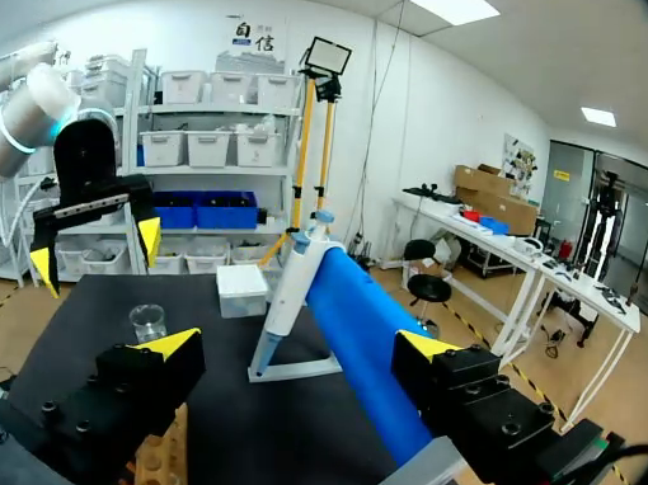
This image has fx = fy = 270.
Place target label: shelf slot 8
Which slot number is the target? The target is slot 8.
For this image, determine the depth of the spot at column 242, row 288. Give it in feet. Roughly 1.8 ft from the viewpoint.
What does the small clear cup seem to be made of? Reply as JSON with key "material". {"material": "glass"}
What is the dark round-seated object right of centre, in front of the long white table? It is a black stool.
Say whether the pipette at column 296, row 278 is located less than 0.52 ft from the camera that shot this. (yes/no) no
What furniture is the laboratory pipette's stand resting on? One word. Table
